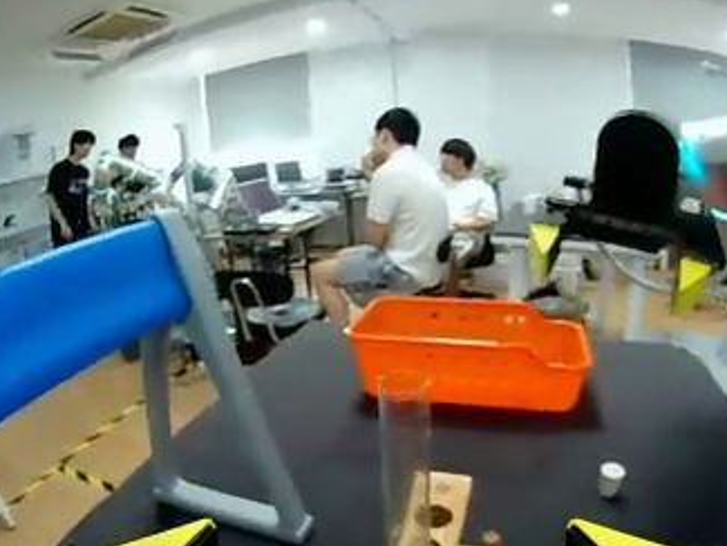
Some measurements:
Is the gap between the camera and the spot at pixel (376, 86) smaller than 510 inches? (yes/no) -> Yes
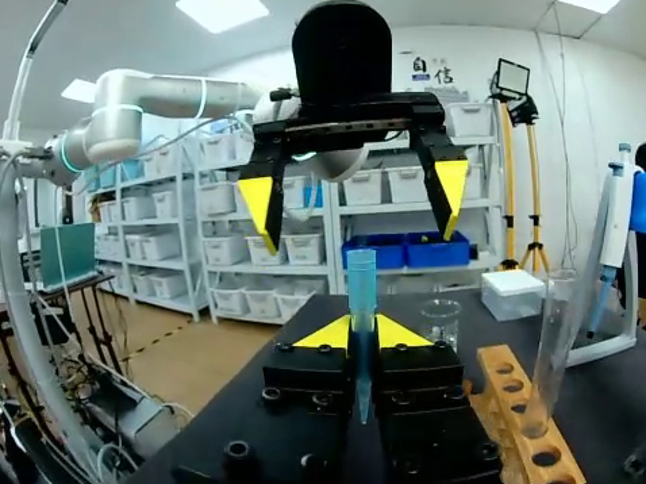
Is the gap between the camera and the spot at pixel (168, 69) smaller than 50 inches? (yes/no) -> No
